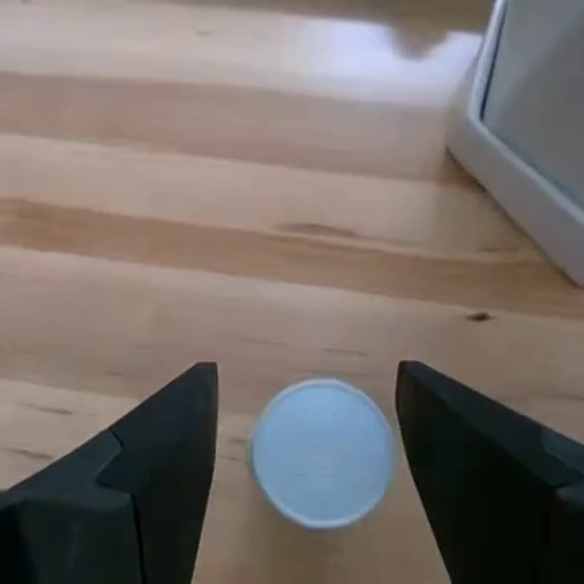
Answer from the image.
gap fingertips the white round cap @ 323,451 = 1.7 centimetres
